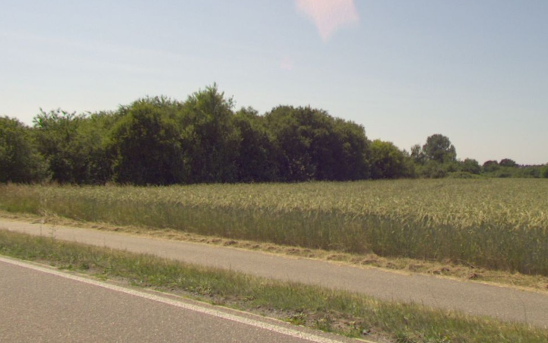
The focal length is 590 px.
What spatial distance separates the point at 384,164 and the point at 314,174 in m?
19.8

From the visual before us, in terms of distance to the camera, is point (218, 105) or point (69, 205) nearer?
point (69, 205)

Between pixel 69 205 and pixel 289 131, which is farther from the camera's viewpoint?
pixel 289 131

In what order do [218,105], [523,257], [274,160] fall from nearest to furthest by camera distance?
[523,257], [218,105], [274,160]

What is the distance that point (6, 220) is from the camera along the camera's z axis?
23833 mm

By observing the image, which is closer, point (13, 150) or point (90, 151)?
point (13, 150)

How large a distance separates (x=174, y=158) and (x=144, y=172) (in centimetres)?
240

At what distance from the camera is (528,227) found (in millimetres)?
11119

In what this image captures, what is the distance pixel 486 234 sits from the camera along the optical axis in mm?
11739

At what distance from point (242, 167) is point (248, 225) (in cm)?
3185

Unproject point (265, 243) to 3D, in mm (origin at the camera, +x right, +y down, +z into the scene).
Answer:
(-203, 1815, 15595)

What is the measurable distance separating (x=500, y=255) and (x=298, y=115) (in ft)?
139

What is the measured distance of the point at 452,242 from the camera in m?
12.0

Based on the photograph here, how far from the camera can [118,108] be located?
171ft

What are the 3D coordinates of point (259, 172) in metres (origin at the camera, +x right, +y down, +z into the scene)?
(-1.08, 0.07, 46.49)

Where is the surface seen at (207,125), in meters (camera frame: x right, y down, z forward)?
(-4.74, -3.24, 43.38)

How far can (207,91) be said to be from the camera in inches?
1748

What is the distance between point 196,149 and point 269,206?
28449mm

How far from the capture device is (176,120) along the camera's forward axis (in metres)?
48.2

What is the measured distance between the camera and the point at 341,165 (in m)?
53.8

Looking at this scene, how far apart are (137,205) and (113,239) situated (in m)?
3.45

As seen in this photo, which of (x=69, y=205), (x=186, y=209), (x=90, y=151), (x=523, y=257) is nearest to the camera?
(x=523, y=257)

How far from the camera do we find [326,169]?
52.4 m
